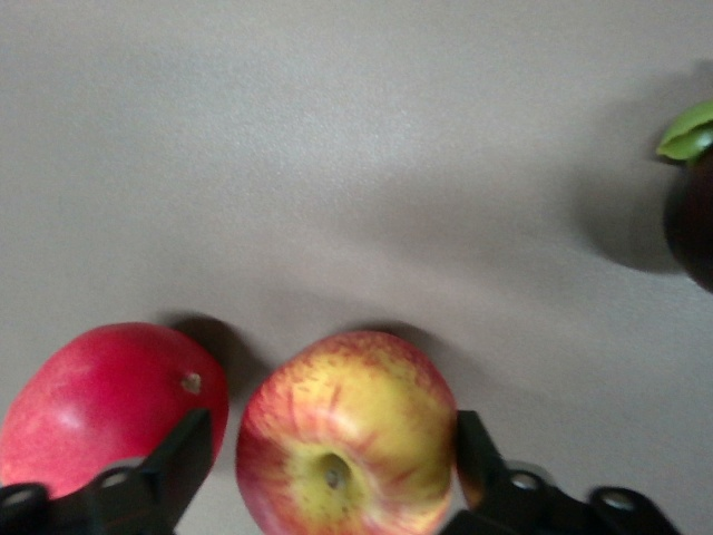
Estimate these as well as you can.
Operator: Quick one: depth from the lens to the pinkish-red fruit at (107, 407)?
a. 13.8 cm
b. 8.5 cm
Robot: a. 13.8 cm
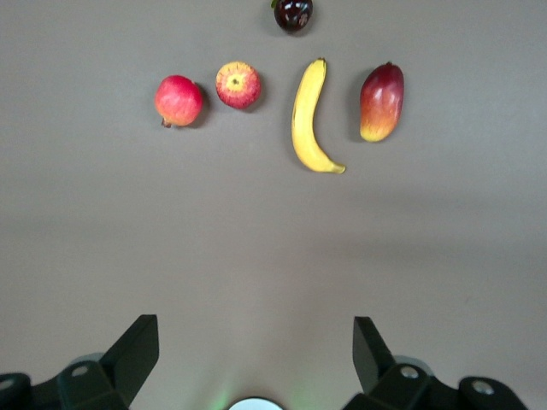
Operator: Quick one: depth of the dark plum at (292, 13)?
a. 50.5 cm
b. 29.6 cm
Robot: a. 50.5 cm
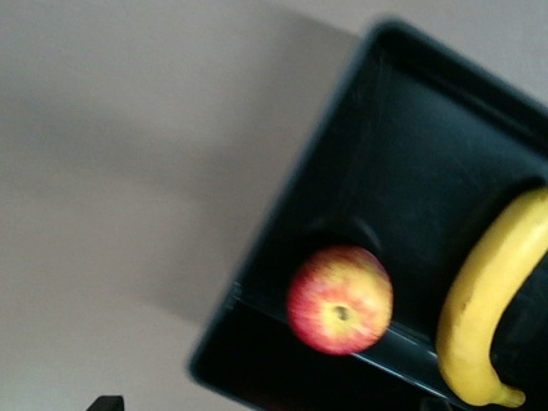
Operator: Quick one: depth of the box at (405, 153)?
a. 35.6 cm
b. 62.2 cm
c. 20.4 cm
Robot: a. 35.6 cm
